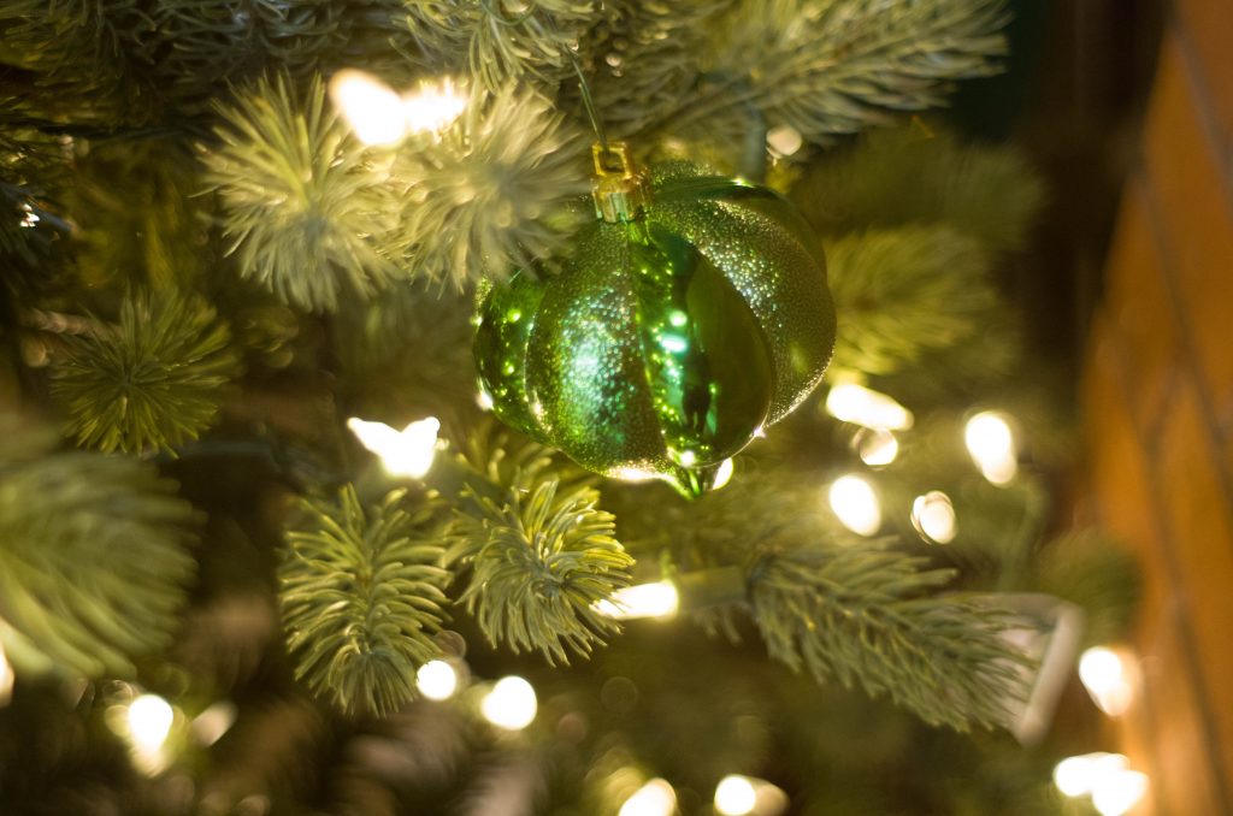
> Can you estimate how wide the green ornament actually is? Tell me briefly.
In reality, the green ornament is 78 millimetres wide.
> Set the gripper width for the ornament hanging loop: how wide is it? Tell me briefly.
The estimated width of the ornament hanging loop is 12 millimetres.
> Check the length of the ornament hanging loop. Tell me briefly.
Measured along its longest side, the ornament hanging loop is about 17 millimetres.
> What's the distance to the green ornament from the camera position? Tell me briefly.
From where the picture was taken, the green ornament is about 277 millimetres away.
